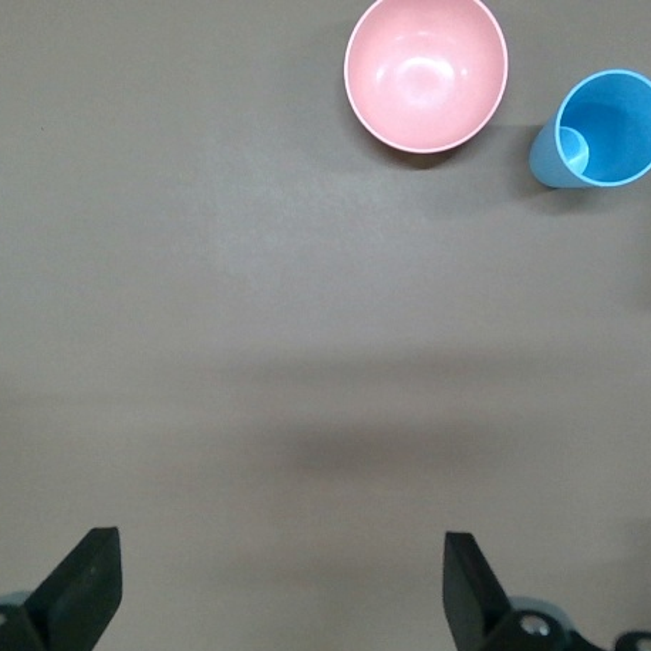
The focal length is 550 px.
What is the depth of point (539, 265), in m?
0.523
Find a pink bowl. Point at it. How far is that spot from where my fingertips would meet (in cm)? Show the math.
Where the fingertips would meet: at (287, 543), depth ~ 16.4 cm
Pink bowl: at (425, 60), depth ~ 49.1 cm
Forward = object depth - fingertip depth = 49.1 - 16.4 = 32.7 cm
Right of the fingertips ~ 10.3 cm
Down from the fingertips ~ -31.4 cm
Distance = sqrt(forward**2 + right**2 + down**2) = sqrt(32.7**2 + 10.3**2 + (-31.4)**2) = 46.5 cm
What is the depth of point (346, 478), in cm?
56.2
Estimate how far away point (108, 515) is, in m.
0.581
